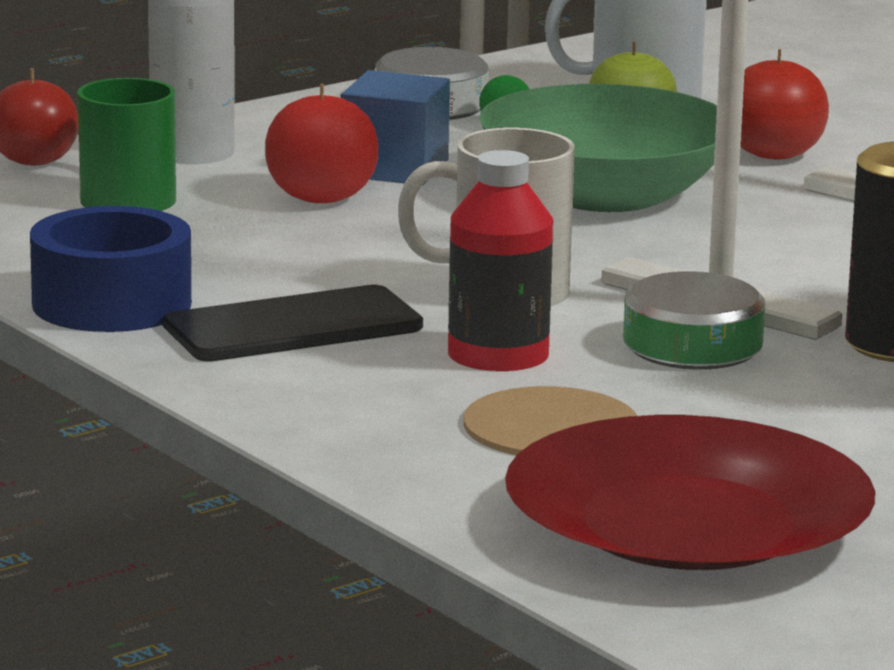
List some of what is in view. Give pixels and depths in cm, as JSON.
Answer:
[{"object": "can", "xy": [693, 320], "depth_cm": 191.9}, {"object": "mug", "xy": [127, 143], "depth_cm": 216.1}]

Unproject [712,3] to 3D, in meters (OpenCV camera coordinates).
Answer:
(0.435, -0.544, 5.291)

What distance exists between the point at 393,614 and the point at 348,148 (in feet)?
3.379

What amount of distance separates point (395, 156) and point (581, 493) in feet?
1.837

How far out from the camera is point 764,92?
7.497ft

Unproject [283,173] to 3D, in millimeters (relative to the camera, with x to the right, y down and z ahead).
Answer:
(-111, -109, 2184)

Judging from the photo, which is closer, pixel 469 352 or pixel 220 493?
pixel 469 352

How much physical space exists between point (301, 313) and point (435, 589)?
0.350 metres

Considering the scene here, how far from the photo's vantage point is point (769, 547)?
66.35 inches

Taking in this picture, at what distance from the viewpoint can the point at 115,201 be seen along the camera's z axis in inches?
85.68

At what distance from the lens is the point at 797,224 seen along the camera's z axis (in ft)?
7.179

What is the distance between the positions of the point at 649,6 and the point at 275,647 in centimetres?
91.5

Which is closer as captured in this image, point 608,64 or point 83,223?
point 83,223

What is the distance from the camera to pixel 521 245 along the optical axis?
1.898 m

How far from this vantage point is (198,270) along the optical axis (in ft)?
6.822

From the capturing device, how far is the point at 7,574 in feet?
10.480

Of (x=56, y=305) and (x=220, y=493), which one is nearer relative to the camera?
(x=56, y=305)

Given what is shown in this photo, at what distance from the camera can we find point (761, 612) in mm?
1621
